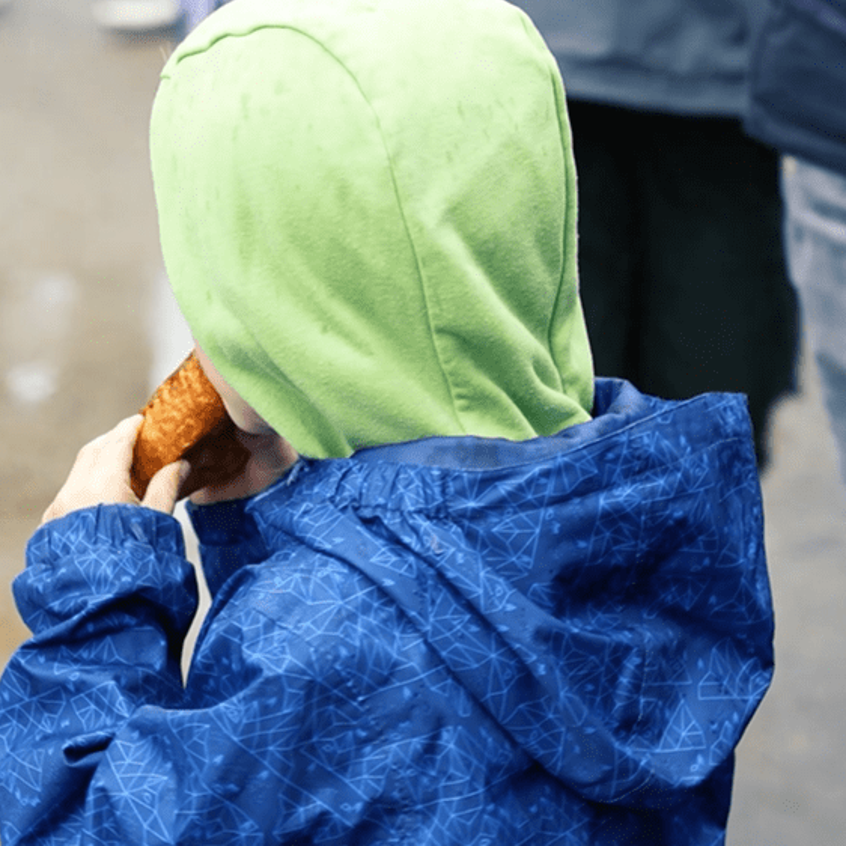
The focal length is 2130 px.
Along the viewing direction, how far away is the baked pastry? 1.124 meters.
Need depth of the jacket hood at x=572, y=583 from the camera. 0.992 meters.
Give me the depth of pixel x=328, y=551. 0.986 meters.
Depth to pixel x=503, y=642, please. 0.972 meters.
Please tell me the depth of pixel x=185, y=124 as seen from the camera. 1.000 meters.
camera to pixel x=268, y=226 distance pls 0.976 meters.
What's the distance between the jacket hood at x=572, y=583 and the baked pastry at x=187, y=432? 0.238 meters.
